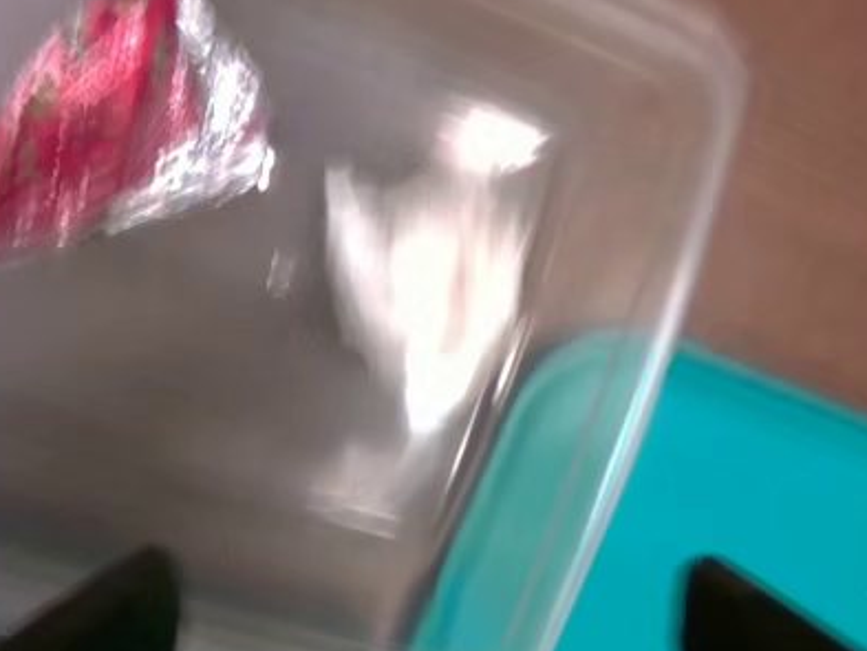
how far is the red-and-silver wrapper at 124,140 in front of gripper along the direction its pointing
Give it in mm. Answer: 169 millimeters
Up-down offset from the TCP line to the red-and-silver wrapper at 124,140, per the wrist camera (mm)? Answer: up: 24 millimeters
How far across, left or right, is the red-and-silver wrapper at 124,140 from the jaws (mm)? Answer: left: 101 millimeters
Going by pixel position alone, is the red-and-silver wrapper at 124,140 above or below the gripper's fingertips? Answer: above
